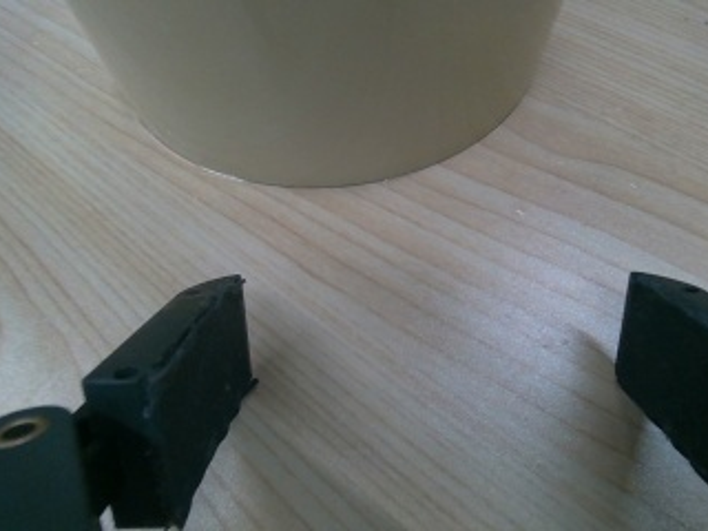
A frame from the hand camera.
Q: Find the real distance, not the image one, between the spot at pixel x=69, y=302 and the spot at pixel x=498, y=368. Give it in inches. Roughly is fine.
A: About 4 in.
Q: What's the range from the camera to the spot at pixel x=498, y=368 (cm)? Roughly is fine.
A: Somewhere near 10 cm.
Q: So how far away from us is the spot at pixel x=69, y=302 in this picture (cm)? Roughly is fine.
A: It's roughly 12 cm from the lens.
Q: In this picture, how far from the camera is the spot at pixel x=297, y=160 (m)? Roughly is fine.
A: Estimated at 0.12 m.
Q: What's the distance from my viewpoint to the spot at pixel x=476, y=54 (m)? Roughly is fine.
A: I'd say 0.10 m.
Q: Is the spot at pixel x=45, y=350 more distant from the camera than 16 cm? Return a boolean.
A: False
